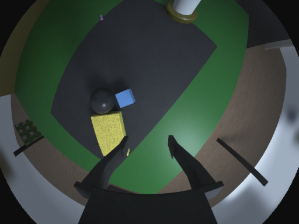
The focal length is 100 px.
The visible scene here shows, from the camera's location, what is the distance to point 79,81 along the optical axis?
0.684 ft

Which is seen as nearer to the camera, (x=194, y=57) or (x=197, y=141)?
(x=194, y=57)

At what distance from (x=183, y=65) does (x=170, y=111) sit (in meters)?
0.12

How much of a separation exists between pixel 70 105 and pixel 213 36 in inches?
18.13

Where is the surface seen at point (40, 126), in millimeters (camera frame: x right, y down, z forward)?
(-483, 66, 238)

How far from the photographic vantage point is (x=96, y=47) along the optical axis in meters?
0.19

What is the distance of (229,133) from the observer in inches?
47.08

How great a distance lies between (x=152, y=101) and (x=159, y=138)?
0.330 ft

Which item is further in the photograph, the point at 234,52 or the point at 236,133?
the point at 236,133

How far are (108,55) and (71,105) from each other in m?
0.17

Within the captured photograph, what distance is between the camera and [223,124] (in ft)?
3.77

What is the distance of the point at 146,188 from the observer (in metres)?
0.30

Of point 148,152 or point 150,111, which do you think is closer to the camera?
point 150,111

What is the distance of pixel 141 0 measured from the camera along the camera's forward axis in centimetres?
15.4

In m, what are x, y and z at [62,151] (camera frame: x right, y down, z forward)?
(-0.344, 0.156, 0.263)

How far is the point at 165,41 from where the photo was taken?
192mm

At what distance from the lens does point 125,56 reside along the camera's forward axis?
0.20m
